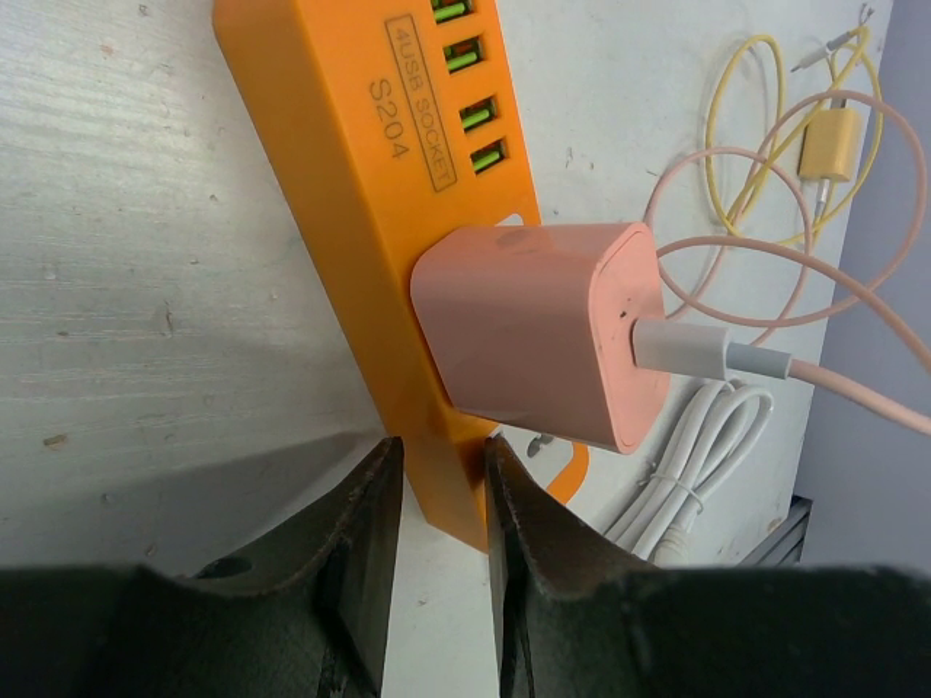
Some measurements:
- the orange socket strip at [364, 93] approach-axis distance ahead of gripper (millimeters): 24
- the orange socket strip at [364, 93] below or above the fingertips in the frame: above
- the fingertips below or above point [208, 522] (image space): above
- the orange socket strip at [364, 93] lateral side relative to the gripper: left
